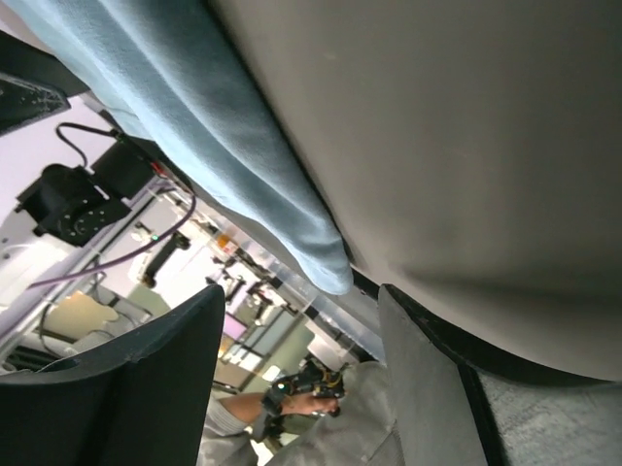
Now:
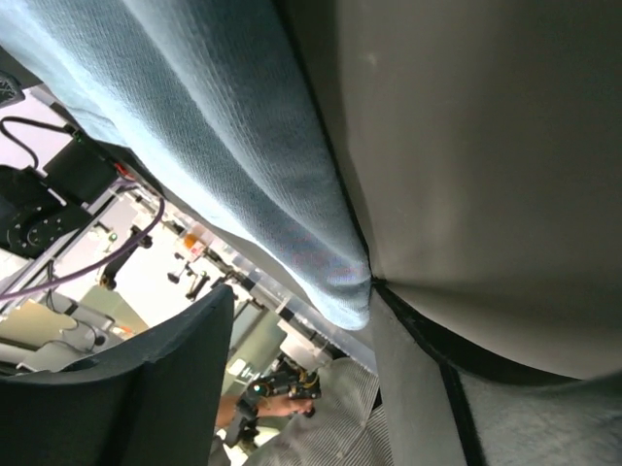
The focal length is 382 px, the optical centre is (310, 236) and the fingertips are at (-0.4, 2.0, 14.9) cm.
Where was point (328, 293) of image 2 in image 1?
[303, 251]
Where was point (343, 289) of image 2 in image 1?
[315, 248]
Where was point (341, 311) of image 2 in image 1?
[323, 273]
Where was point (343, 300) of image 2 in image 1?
[318, 259]
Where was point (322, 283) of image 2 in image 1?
[295, 240]
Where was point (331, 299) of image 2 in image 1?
[310, 260]
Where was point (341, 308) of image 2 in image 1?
[321, 269]
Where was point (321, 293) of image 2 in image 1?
[300, 254]
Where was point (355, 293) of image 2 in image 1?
[328, 253]
